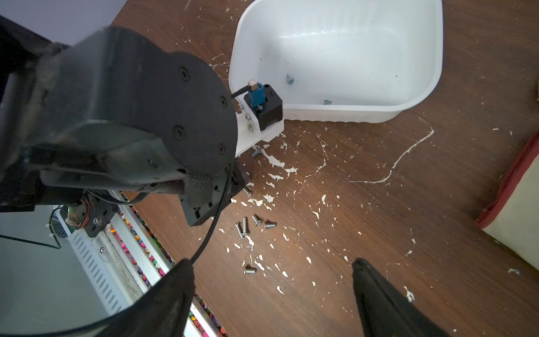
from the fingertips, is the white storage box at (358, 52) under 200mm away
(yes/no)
no
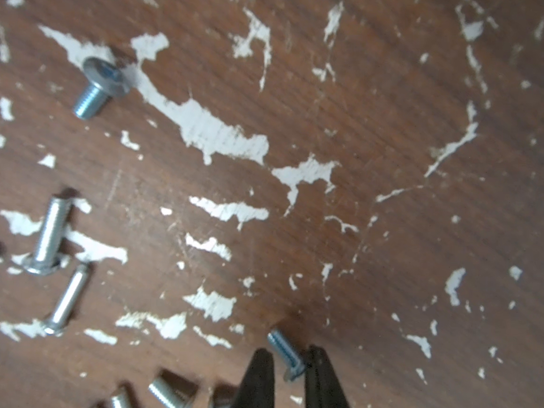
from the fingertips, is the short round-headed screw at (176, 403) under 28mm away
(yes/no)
no
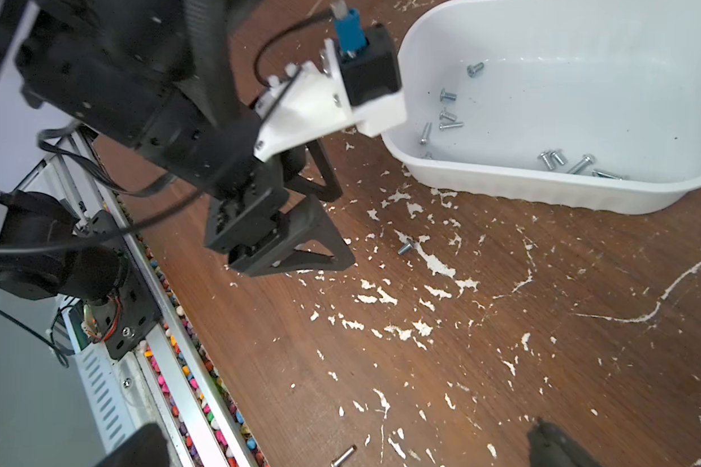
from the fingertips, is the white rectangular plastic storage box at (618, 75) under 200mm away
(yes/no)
no
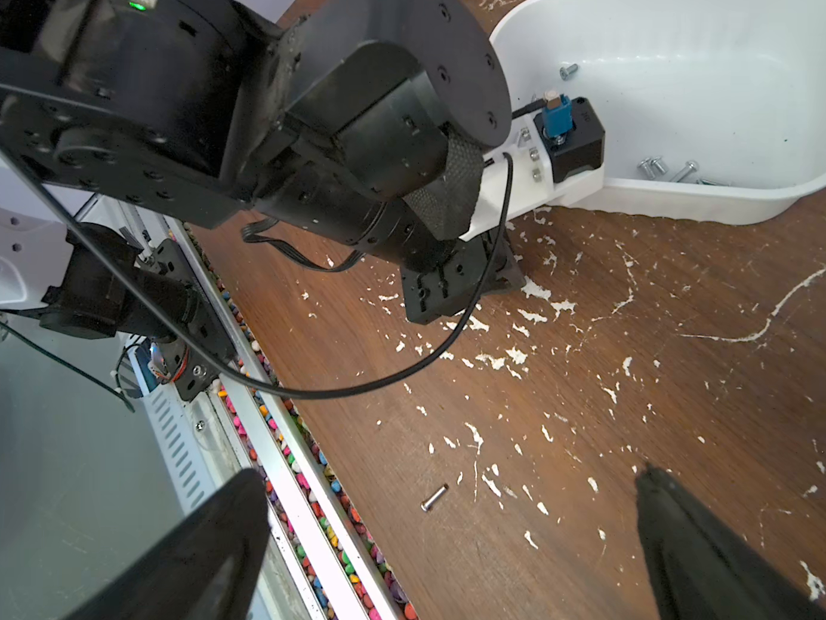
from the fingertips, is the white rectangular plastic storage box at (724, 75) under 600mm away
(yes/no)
yes
